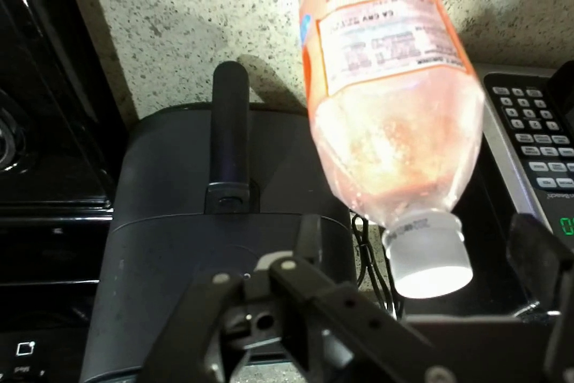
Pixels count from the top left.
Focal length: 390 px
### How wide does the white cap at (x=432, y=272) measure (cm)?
I'd put it at 3.0 centimeters.

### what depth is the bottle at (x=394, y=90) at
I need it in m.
Its depth is about 0.158 meters.

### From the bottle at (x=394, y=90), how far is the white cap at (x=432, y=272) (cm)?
Straight line: 7.3 centimeters.

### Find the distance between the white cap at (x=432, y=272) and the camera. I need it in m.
It's 0.149 meters away.

